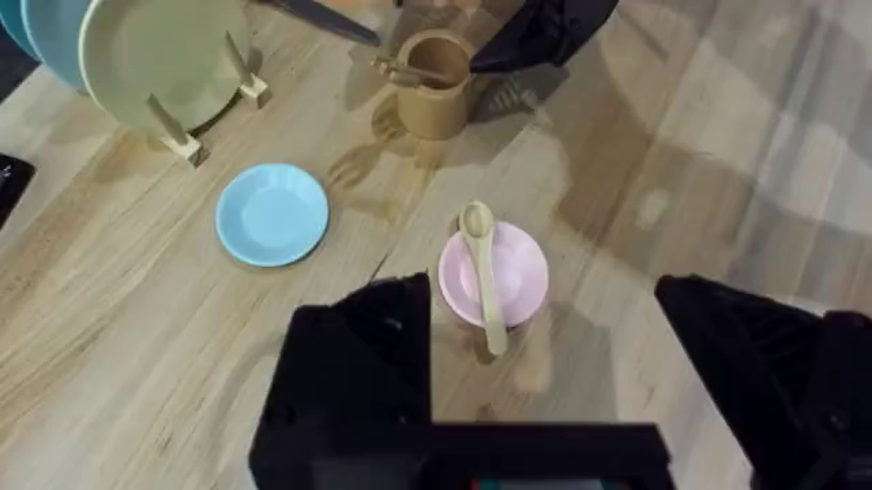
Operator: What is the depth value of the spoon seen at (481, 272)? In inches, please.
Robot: 13.8 in
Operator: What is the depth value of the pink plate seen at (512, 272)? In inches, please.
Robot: 14.1 in
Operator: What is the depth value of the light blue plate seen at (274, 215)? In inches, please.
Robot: 14.3 in
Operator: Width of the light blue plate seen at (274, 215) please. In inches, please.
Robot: 3.2 in
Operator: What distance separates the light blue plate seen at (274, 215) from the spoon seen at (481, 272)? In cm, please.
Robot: 15.6 cm
